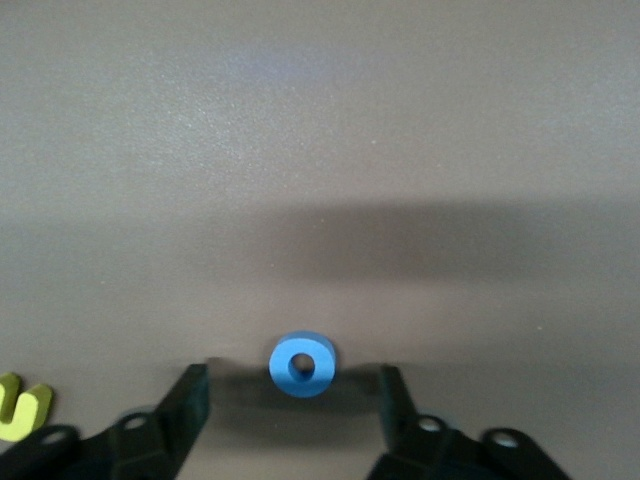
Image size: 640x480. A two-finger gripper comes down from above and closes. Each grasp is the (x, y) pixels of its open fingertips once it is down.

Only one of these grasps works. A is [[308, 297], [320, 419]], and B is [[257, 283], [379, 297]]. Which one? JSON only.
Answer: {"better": "A", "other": "misses"}

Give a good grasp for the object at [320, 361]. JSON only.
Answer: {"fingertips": [[245, 348], [362, 372]]}

